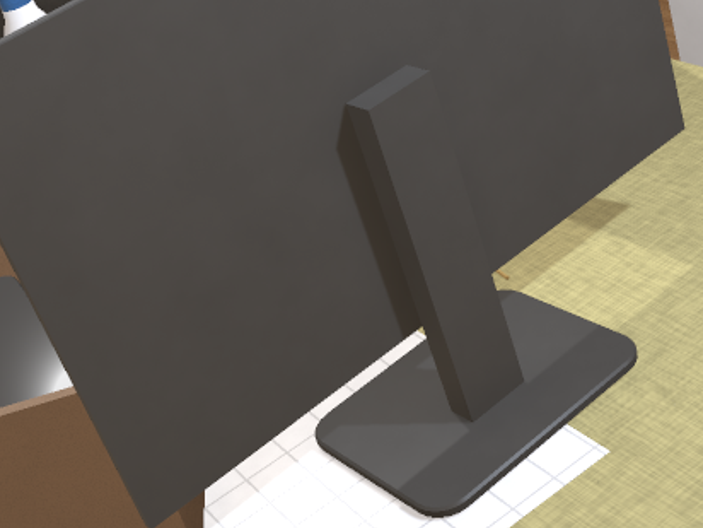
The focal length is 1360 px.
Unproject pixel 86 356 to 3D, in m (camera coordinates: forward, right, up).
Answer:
(0.833, -0.162, -0.056)

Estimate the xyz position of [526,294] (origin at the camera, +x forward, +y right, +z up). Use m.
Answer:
(1.131, 0.146, -0.025)

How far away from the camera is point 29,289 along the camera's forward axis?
2.617 feet

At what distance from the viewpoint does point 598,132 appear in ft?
3.45

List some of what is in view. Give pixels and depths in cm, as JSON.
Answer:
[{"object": "monitor", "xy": [336, 154], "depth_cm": 90.6}]

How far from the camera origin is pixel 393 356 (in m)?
1.13

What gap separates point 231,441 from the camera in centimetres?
91.8

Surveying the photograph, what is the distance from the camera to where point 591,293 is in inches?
44.18

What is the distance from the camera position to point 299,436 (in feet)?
3.55

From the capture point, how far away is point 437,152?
923 millimetres

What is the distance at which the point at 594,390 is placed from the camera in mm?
1006
